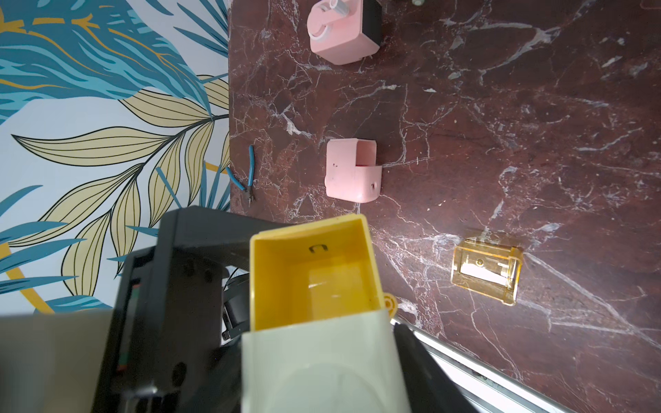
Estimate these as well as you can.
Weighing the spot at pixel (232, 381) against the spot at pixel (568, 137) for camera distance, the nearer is the spot at pixel (232, 381).
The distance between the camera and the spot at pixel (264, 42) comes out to 456 mm.
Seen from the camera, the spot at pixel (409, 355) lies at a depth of 77 mm.
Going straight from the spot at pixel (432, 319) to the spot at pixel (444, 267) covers 73 mm.
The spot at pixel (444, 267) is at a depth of 298 mm.
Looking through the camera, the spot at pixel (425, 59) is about 282 mm away.
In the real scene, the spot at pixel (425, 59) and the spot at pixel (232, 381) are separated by 336 mm, point to point.
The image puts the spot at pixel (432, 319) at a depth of 317 mm.
